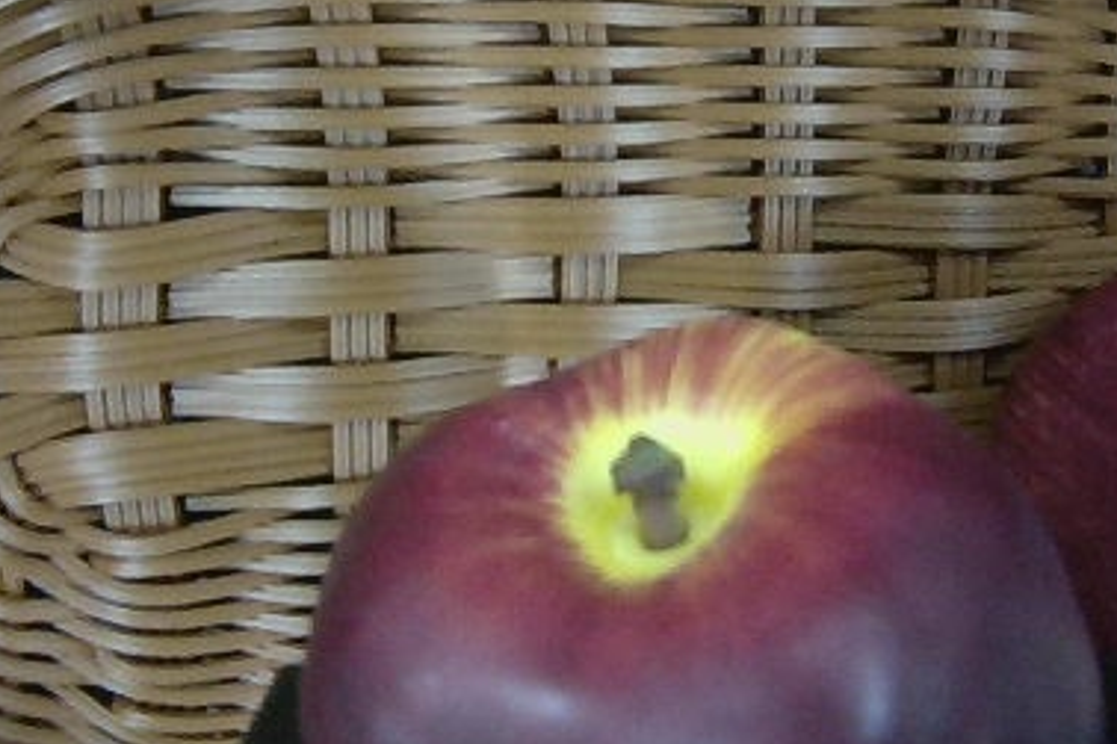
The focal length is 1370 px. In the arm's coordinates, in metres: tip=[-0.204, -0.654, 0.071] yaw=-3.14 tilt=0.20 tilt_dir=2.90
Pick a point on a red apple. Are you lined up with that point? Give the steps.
Red apple: pixel (772, 677)
Spot straight below the gripper: (589, 510)
Offset right in the picture ~ -0.004 m
Offset up in the picture ~ 0.026 m (as if seen from straight overhead; perspective puts the point's pixel below the landing spot)
Picture right, in the arm's axes = (cos(yaw), sin(yaw)) = (cos(-3.14), sin(-3.14)) = (-1.000, -0.002)
Picture up, in the arm's axes = (-sin(yaw), cos(yaw)) = (0.002, -1.000)
Move = offset right * picture right + offset up * picture up = -0.004 * (-1.000, -0.002) + 0.026 * (0.002, -1.000) = (0.004, -0.026) m
New position = tip + move = (-0.204, -0.654) + (0.004, -0.026) = (-0.200, -0.680) m
Distance to move = sqrt(0.004**2 + (-0.026)**2) = 0.026 m
Lined up (within 0.02 m)? 0.026 >= 0.02, so no
